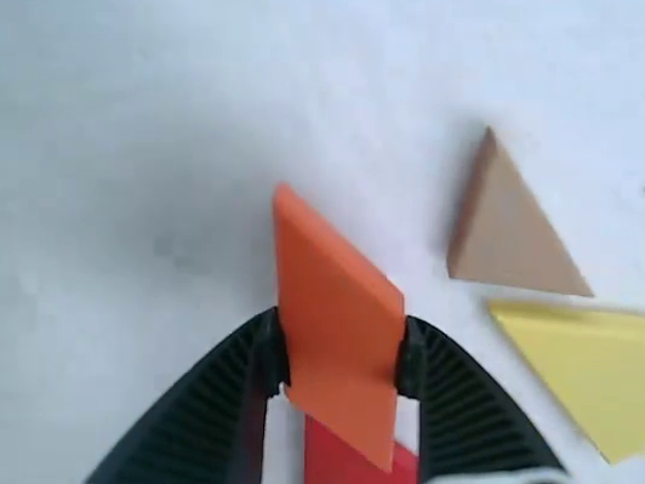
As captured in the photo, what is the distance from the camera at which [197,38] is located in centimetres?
10.4

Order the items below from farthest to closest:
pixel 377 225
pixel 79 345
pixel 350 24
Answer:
1. pixel 79 345
2. pixel 377 225
3. pixel 350 24

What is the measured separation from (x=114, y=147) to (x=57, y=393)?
0.09 m

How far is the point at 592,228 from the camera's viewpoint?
0.11 m

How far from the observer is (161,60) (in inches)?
4.22

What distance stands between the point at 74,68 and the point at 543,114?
9.1 centimetres

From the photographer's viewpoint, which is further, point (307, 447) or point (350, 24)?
point (307, 447)

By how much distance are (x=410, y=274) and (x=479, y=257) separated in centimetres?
1.8

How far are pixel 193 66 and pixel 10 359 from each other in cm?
10.5

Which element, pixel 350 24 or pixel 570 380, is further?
pixel 570 380

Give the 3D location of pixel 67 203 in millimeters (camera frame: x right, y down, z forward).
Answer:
(-57, -9, 128)

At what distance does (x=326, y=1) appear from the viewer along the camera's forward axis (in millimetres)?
97

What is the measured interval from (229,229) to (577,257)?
0.258ft

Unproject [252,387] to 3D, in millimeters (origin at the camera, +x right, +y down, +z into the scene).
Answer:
(-13, 28, 105)

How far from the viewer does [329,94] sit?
0.11 m

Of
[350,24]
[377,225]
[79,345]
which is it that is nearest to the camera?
[350,24]

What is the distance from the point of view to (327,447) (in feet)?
0.52

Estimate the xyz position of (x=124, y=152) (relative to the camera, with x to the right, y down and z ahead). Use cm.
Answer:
(-4.2, -1.9, 11.9)

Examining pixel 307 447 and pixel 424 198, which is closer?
pixel 424 198

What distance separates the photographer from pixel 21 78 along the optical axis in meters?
0.11

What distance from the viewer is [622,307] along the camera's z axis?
0.12 m

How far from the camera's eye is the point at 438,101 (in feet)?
0.34

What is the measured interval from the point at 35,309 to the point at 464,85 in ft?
0.40
